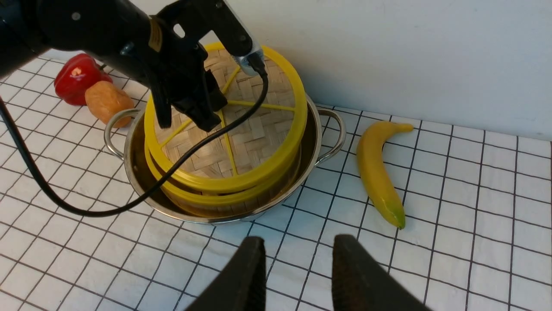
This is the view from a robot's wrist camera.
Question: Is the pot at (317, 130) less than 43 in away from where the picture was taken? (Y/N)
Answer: Y

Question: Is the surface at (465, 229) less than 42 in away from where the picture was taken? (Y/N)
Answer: Y

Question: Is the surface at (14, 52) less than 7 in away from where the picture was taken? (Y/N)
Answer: N

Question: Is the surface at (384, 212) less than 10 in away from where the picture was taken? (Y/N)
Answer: N

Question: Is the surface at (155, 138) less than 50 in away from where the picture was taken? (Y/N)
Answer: Y

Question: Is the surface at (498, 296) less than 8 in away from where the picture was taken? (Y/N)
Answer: N

